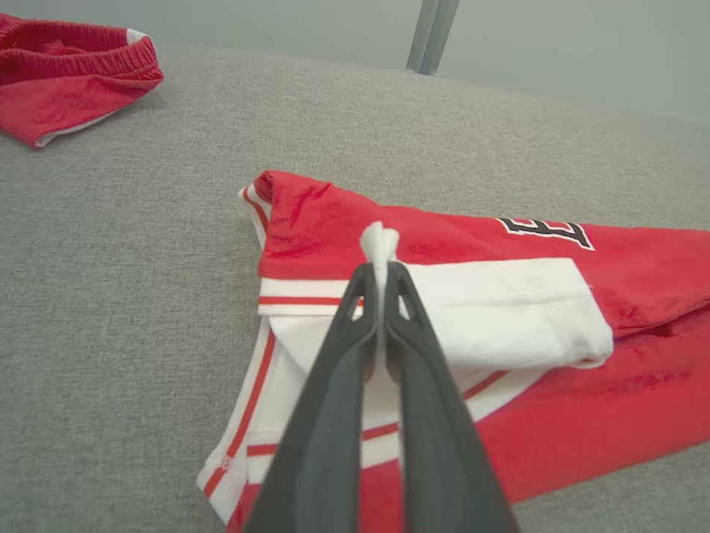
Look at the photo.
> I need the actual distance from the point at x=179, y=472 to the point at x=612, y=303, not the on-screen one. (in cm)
It comes to 23.2 cm.
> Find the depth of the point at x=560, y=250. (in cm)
Depth: 22.1 cm.
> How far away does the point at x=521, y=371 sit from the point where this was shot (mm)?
It's roughly 173 mm from the lens.
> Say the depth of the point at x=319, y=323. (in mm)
Depth: 160 mm.
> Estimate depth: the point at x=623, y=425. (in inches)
Depth: 6.9 in.
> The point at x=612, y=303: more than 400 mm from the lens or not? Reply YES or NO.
NO
